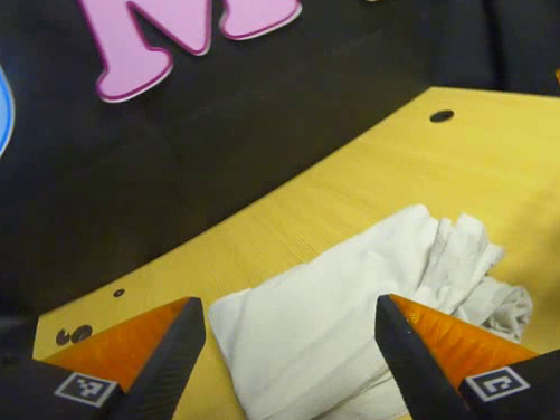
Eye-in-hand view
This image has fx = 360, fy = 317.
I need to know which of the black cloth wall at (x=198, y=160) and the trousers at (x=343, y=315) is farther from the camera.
black cloth wall
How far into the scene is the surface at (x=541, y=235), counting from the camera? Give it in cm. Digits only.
34
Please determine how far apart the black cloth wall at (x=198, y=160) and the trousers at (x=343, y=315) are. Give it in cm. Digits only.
35
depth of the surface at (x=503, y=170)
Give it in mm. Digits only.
449
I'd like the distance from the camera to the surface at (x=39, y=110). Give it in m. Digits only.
0.37
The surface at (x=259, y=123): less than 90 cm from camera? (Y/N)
Y.
